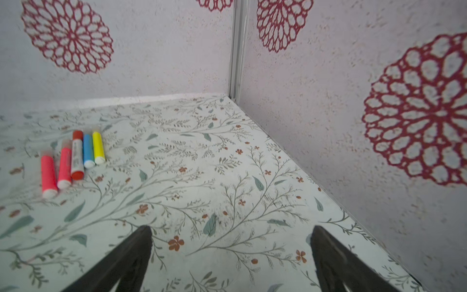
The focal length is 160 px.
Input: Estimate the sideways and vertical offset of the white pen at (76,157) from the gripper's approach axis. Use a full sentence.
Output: The in-plane displacement from the gripper axis to the white pen at (76,157) amounts to 279 millimetres to the left and 70 millimetres down.
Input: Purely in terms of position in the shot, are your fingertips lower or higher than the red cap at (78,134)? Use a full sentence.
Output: In the shot, the fingertips appear lower than the red cap at (78,134).
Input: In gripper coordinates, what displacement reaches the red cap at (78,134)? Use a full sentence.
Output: The TCP reaches the red cap at (78,134) after a tool-frame translation of 326 millimetres to the left, 57 millimetres down and 260 millimetres forward.
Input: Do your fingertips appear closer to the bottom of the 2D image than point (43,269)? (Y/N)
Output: N.
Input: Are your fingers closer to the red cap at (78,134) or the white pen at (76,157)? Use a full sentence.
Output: Of the red cap at (78,134) and the white pen at (76,157), the one closer to the gripper's fingertips is the white pen.
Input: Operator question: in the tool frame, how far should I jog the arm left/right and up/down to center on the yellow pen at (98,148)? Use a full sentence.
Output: The sideways and vertical offset from the gripper's axis to the yellow pen at (98,148) is 261 millimetres to the left and 68 millimetres down.
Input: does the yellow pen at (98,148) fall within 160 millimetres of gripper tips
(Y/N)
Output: N
